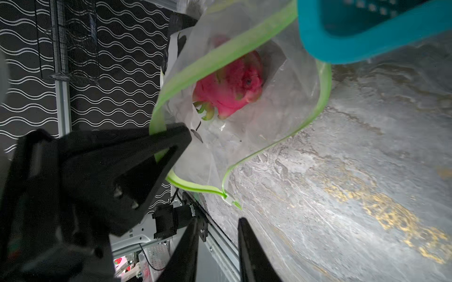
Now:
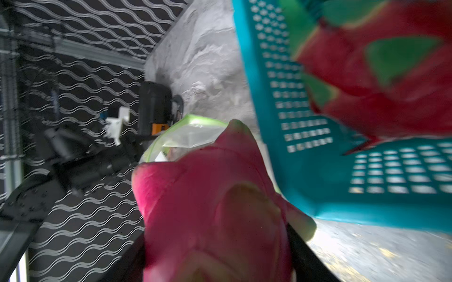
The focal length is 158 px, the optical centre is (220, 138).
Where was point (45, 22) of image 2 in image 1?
out of view
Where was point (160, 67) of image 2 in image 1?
[191, 1]
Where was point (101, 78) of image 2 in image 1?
[135, 15]
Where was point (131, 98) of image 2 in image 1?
[161, 41]
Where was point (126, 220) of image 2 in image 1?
hidden
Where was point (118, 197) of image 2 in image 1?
hidden
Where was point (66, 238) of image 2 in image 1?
hidden
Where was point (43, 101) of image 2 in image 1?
[85, 30]
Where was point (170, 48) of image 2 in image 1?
out of view
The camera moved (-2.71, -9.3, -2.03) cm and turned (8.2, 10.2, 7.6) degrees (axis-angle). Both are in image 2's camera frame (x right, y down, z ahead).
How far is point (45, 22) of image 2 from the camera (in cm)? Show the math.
Match in image 1: out of view, so can't triangulate
Depth by eye: about 50.4 cm
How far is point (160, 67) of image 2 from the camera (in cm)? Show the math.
Match in image 1: (191, 1)
Lens distortion: small, but non-square pixels can throw off triangulation
Depth by eye: about 58.7 cm
